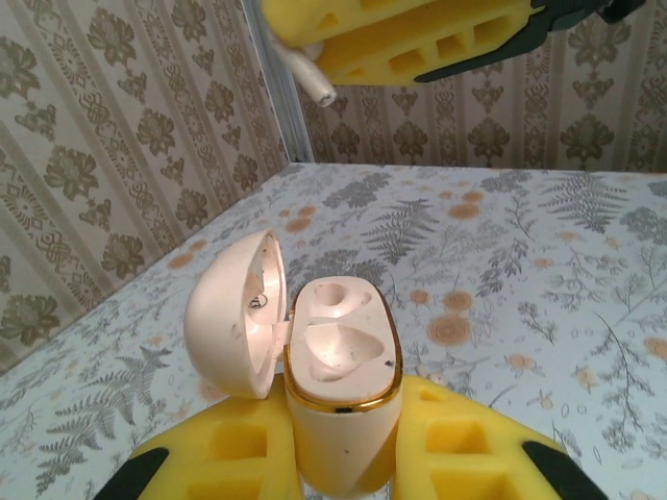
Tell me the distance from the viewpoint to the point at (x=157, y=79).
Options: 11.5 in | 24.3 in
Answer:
24.3 in
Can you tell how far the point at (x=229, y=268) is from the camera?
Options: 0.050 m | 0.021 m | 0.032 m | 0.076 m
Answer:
0.076 m
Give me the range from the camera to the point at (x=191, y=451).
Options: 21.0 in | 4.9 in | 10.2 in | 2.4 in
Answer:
2.4 in
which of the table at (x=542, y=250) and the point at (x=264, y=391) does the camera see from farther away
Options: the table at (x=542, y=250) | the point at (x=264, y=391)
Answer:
the table at (x=542, y=250)
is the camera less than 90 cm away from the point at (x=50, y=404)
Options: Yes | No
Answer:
Yes
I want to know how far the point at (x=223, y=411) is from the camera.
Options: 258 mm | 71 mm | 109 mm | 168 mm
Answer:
71 mm
